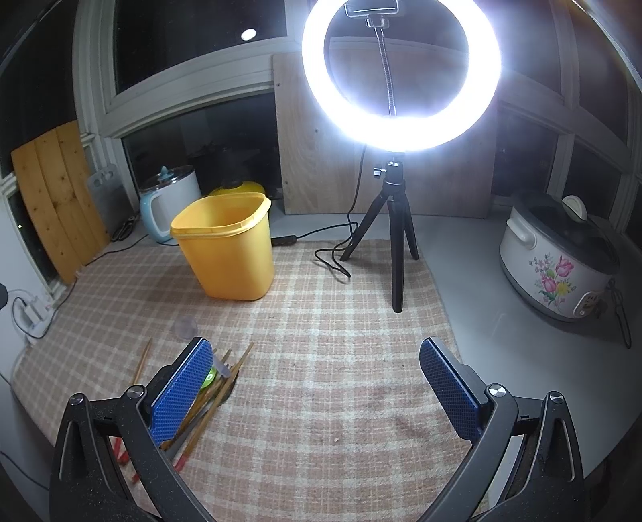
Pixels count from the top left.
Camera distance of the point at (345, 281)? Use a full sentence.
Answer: Looking through the camera, the point at (345, 281) is about 402 millimeters away.
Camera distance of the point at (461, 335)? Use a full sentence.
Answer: Looking through the camera, the point at (461, 335) is about 295 millimeters away.
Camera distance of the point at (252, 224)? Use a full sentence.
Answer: Looking through the camera, the point at (252, 224) is about 298 millimeters away.
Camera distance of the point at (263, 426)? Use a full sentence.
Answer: Looking through the camera, the point at (263, 426) is about 227 millimeters away.
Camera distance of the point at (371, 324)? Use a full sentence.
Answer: Looking through the camera, the point at (371, 324) is about 331 millimeters away.
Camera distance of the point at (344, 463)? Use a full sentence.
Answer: Looking through the camera, the point at (344, 463) is about 189 millimeters away.
